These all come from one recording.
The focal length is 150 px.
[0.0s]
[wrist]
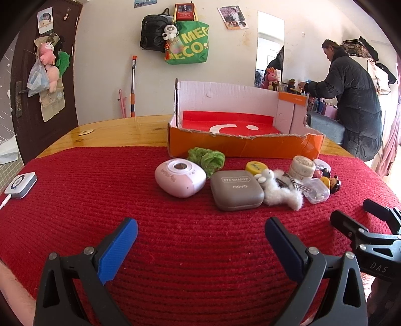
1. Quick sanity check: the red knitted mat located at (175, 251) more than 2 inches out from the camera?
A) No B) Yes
B) Yes
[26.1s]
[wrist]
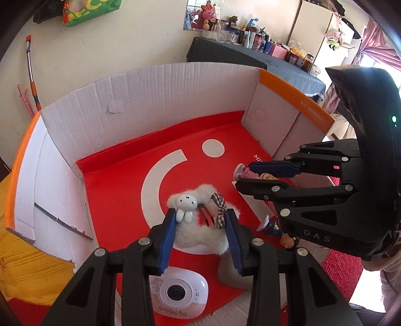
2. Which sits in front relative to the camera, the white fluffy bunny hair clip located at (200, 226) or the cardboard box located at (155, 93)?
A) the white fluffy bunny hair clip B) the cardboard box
A) the white fluffy bunny hair clip
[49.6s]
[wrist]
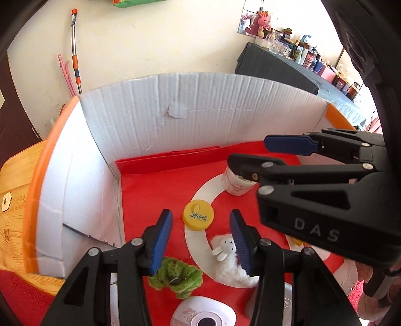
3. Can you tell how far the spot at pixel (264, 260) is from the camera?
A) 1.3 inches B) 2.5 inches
B) 2.5 inches
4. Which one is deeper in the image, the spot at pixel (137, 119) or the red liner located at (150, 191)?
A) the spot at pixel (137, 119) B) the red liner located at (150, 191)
B) the red liner located at (150, 191)
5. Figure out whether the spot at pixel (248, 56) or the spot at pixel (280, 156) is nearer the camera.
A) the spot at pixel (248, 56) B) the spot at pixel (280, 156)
B) the spot at pixel (280, 156)
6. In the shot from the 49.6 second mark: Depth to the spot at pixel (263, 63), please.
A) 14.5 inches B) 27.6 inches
B) 27.6 inches
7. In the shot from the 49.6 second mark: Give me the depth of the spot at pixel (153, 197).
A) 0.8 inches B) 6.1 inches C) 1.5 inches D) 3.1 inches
B) 6.1 inches
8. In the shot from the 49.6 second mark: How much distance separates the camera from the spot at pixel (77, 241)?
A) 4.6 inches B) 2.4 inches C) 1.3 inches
B) 2.4 inches
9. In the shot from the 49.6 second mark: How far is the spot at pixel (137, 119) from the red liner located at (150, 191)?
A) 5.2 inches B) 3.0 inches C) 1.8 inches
B) 3.0 inches
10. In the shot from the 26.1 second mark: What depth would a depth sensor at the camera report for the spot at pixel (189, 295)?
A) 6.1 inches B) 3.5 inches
B) 3.5 inches
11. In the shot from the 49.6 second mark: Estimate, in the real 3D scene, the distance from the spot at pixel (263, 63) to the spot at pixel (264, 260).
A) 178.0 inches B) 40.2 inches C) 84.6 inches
B) 40.2 inches
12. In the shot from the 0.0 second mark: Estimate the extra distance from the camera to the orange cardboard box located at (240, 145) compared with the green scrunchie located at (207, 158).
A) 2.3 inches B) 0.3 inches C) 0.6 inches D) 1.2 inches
D) 1.2 inches
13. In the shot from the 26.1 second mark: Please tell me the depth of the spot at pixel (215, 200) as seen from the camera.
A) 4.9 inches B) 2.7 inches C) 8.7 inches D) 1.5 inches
A) 4.9 inches
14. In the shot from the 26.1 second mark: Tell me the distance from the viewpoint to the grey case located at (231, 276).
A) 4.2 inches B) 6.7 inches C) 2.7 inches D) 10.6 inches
A) 4.2 inches
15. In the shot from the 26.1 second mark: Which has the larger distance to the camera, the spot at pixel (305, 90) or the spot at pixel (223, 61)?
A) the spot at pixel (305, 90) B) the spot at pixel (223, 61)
A) the spot at pixel (305, 90)
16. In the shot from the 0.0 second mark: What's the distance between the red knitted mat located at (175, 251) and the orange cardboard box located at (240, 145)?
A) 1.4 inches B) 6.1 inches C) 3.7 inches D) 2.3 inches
B) 6.1 inches
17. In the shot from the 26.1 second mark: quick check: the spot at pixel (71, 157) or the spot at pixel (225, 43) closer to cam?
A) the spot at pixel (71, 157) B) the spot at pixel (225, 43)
A) the spot at pixel (71, 157)
